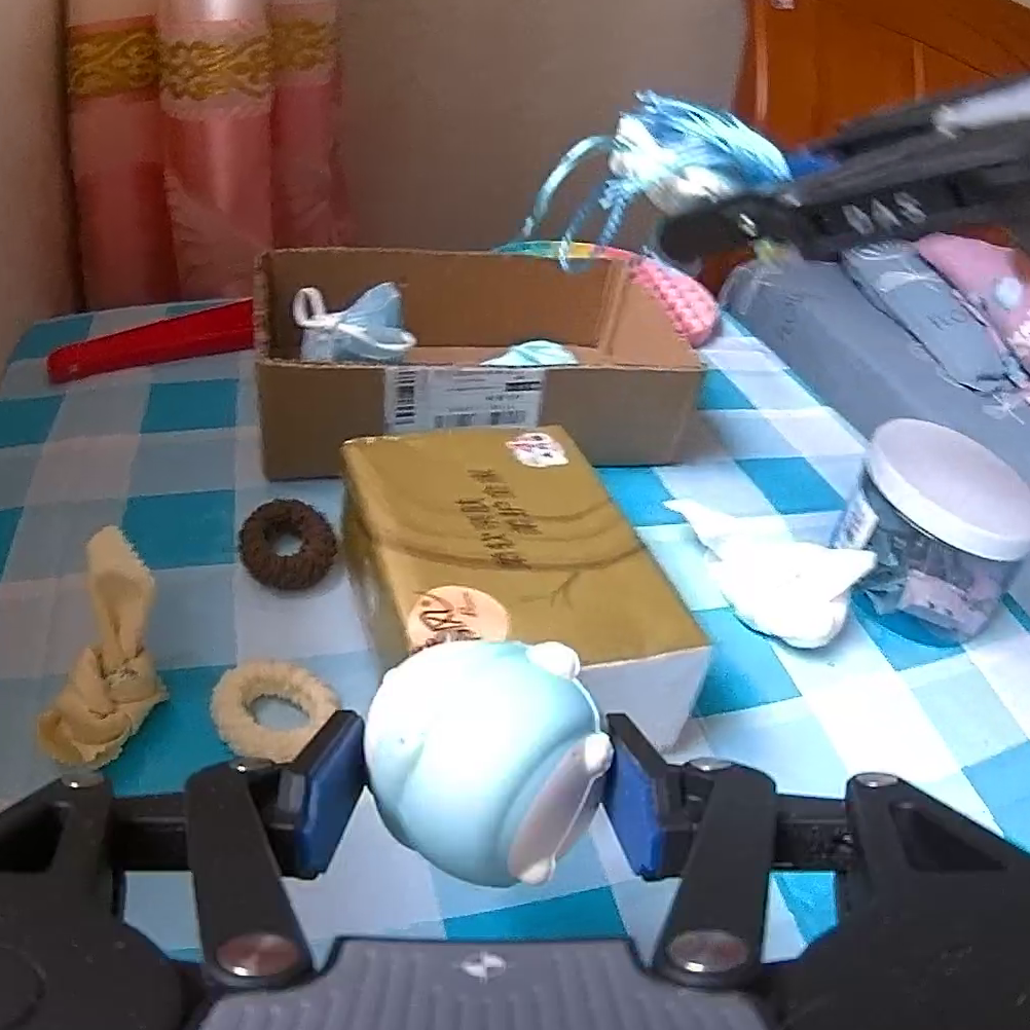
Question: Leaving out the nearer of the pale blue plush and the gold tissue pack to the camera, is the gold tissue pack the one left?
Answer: yes

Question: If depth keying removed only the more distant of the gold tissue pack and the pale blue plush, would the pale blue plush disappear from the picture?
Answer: no

